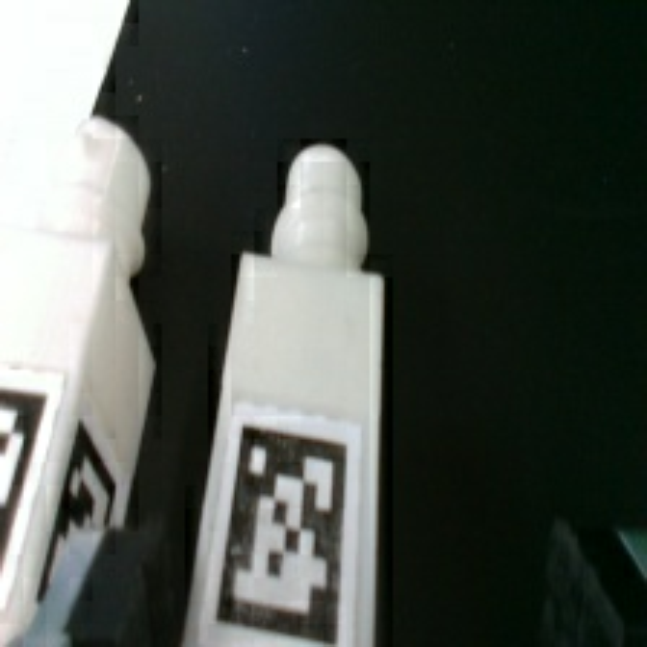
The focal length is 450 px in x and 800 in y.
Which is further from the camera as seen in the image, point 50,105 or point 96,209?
point 50,105

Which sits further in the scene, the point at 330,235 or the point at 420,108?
the point at 420,108

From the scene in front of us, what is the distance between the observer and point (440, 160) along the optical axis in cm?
14.8

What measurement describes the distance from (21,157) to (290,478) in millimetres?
118

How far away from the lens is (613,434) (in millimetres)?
118

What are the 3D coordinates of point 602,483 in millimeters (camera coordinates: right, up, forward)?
(68, -23, 113)

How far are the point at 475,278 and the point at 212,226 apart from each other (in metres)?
0.08

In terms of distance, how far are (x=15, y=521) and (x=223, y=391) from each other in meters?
0.04

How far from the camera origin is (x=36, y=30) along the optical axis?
164 millimetres

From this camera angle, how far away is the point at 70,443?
8.6 centimetres

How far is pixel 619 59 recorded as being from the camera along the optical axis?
16.6 centimetres

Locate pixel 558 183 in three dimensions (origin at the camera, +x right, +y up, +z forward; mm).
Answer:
(73, 24, 145)

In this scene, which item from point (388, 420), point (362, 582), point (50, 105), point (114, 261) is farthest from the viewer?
point (50, 105)

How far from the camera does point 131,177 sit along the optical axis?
0.12 metres

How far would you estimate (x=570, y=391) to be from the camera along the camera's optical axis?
0.398 ft

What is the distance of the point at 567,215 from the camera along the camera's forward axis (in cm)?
14.1

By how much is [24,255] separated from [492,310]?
4.54 inches

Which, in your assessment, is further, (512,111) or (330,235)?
(512,111)

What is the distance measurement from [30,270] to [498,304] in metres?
0.12

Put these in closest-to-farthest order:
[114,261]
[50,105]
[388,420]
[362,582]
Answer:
[362,582] → [114,261] → [388,420] → [50,105]

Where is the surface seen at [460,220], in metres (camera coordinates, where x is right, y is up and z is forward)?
(0.041, 0.017, 0.140)

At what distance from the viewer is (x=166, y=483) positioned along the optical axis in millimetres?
111

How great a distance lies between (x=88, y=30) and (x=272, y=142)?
7.5 centimetres
